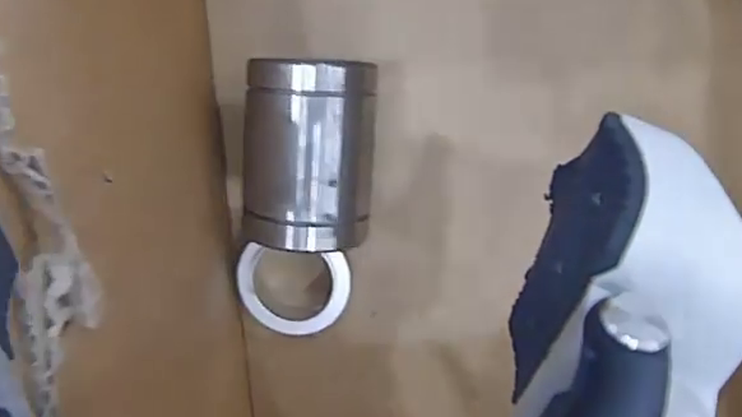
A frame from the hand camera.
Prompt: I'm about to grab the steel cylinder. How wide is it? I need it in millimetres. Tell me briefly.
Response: 48 millimeters or so.

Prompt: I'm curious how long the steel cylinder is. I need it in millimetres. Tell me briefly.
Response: Best guess, 69 millimeters.

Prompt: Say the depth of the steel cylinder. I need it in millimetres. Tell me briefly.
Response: Maybe 214 millimeters.

